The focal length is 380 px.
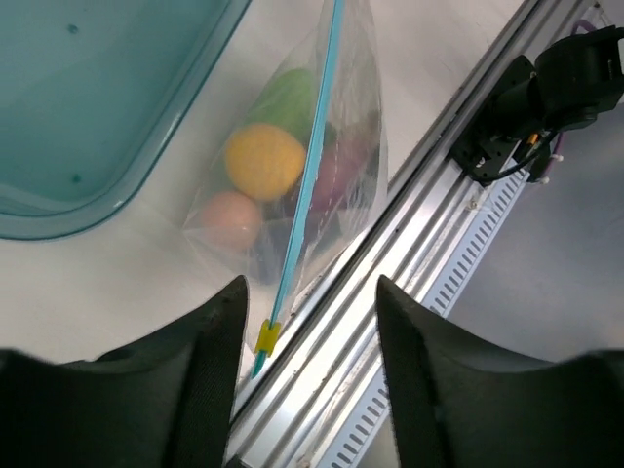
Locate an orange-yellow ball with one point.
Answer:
(263, 161)

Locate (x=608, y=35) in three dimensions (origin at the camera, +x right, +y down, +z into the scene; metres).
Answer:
(0.281, -0.193, 0.363)

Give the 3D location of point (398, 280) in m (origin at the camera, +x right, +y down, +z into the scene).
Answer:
(0.094, 0.049, 0.432)

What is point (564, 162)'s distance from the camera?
549 millimetres

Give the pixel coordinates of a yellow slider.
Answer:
[265,336]

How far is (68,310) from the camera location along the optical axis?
31.4 cm

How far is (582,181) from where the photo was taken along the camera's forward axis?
56.0 centimetres

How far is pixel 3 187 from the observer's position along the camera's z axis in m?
0.302

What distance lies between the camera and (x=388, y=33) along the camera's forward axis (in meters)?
0.458

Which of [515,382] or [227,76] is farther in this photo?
[227,76]

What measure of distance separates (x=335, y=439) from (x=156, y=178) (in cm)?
31.2

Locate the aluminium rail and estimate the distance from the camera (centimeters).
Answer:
[409,263], 44.0 centimeters

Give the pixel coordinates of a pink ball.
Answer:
[232, 219]

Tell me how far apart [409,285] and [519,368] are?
0.383m

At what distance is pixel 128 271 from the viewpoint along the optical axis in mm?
334

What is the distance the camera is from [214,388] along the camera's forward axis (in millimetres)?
100

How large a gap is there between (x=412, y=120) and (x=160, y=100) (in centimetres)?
28.4

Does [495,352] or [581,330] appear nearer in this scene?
[495,352]

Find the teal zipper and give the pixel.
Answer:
[317,146]

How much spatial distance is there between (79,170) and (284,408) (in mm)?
289

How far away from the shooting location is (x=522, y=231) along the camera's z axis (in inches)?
19.99

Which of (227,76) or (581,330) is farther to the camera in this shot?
(581,330)
